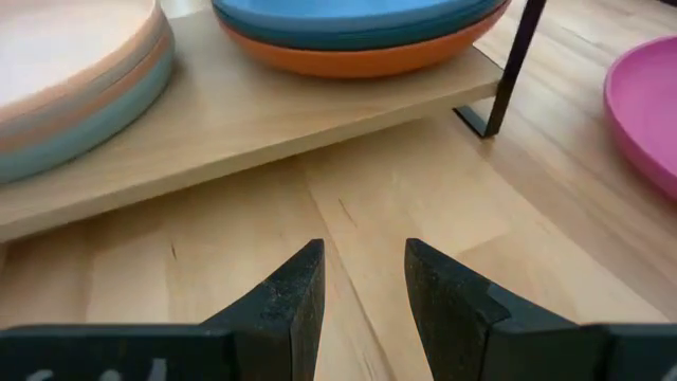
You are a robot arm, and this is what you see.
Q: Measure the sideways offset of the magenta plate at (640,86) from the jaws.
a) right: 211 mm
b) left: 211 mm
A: a
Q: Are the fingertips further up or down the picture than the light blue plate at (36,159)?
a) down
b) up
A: a
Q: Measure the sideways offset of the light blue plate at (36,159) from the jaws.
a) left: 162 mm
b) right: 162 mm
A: a
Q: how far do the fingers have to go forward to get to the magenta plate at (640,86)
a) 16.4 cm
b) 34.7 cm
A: a
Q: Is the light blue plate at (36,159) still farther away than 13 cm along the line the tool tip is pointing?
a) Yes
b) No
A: b
